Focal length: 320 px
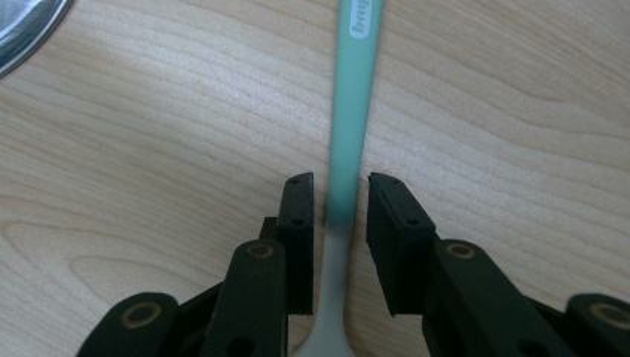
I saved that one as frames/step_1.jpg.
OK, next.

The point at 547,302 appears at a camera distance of 12.2 cm.
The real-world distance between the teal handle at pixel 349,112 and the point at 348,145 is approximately 1.2 cm.
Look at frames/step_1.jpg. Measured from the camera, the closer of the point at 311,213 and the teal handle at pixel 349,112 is the point at 311,213.
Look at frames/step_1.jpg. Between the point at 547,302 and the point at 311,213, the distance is 10.7 cm.
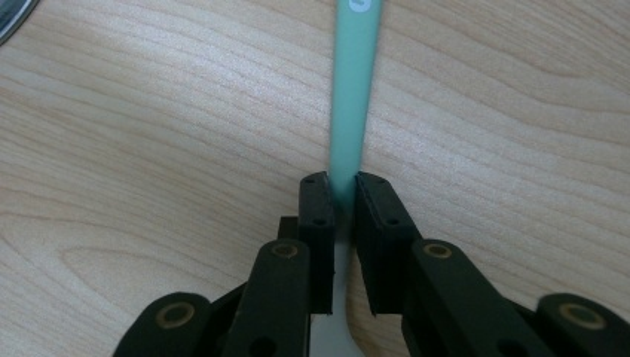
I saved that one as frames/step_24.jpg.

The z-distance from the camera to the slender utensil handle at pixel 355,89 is 8.7 cm.
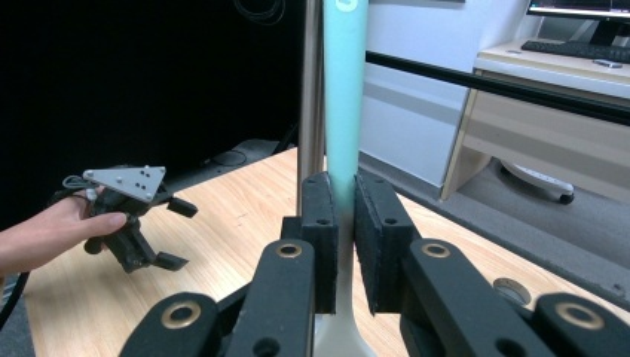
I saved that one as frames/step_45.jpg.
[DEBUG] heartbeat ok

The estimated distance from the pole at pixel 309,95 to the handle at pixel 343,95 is 11.8 cm.
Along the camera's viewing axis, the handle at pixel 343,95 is 8.7 cm out.
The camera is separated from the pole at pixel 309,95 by 20.1 cm.
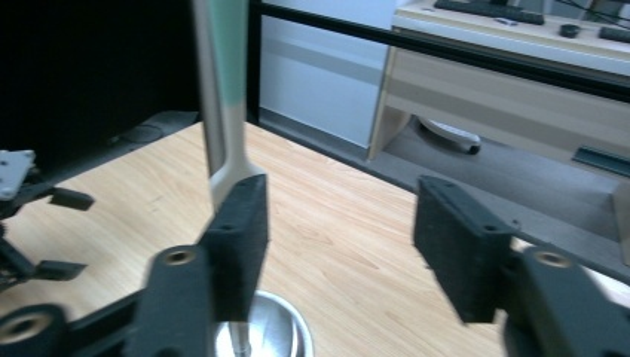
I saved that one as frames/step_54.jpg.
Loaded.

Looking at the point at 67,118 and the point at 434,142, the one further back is the point at 434,142.
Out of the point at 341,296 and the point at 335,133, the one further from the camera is the point at 335,133.
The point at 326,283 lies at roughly 40.8 cm from the camera.
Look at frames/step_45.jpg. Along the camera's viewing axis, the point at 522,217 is 156.0 cm out.
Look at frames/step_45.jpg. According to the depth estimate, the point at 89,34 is 116.7 cm from the camera.
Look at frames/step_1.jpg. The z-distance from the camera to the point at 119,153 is 12.0 cm.
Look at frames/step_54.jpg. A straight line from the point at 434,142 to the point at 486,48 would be 84.2 cm long.
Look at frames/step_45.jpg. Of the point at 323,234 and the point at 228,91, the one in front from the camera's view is the point at 323,234.
